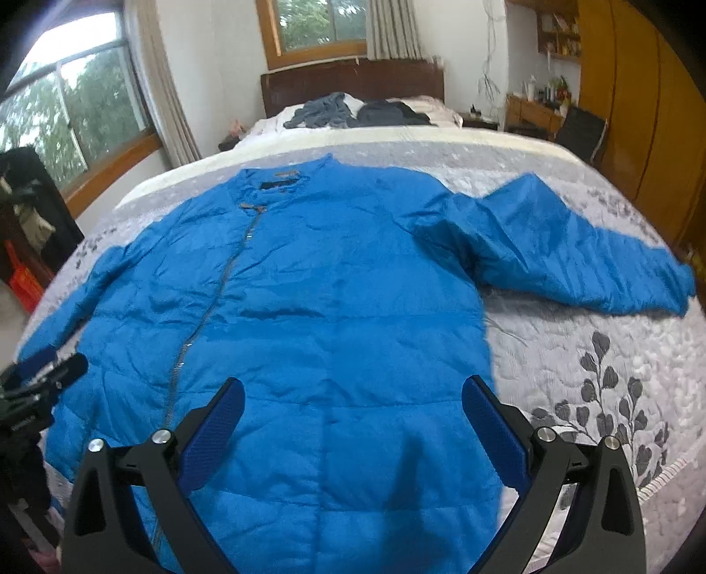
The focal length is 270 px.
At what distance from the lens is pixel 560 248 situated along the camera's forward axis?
174mm

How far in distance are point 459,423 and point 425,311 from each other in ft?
0.229

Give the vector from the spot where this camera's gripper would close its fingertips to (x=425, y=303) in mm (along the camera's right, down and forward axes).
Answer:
(43, -34, 33)

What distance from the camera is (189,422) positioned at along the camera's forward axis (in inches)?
2.71

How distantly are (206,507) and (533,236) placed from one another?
0.270 metres

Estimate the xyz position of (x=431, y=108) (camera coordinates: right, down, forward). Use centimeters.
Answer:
(64.4, -157.4, 176.4)

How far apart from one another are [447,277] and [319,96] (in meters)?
2.724

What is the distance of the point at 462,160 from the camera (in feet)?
1.314

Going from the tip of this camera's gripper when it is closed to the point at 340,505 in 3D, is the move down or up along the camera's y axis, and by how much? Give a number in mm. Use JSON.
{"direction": "down", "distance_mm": 50}

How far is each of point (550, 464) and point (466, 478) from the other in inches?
2.31

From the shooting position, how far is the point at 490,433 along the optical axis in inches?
3.02

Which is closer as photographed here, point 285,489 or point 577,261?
point 285,489

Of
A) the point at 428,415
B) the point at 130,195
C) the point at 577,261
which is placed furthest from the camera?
the point at 130,195

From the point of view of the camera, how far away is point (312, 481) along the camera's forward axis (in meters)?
0.097

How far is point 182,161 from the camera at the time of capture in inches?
61.96

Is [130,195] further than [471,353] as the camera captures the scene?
Yes

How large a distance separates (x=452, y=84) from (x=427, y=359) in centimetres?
295.5

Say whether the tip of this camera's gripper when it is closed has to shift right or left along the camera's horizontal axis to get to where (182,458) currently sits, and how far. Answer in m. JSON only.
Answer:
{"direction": "left", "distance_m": 0.048}

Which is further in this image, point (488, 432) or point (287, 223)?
point (287, 223)

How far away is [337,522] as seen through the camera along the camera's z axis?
0.085 metres

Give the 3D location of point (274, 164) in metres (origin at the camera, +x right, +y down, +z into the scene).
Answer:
(-0.154, -0.264, 0.467)

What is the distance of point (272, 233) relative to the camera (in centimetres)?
23.0

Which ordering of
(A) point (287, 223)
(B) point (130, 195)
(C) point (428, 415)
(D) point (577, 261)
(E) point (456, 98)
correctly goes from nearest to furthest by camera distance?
(C) point (428, 415) < (D) point (577, 261) < (A) point (287, 223) < (B) point (130, 195) < (E) point (456, 98)

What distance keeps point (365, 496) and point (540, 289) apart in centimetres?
16.5

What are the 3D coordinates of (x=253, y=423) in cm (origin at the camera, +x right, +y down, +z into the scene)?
(-4.9, 6.0, 11.6)

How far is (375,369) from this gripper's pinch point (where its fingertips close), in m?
0.011

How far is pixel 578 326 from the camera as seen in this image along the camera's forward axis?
5.89 inches
